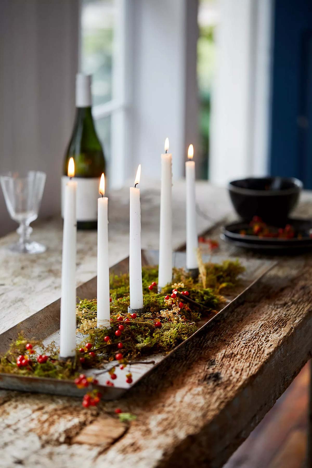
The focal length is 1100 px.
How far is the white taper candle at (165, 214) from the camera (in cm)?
185.6
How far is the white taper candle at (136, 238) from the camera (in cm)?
171.0
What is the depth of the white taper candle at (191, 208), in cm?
193.5
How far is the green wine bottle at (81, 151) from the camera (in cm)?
252.7
